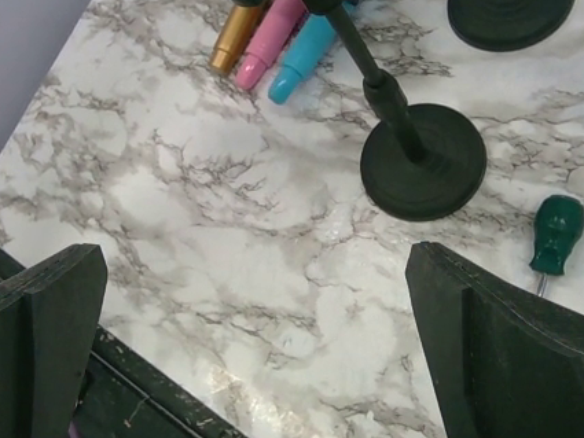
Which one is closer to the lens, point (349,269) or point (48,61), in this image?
point (349,269)
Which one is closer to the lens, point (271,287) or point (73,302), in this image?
point (73,302)
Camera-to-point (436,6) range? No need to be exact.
approx. 528 millimeters
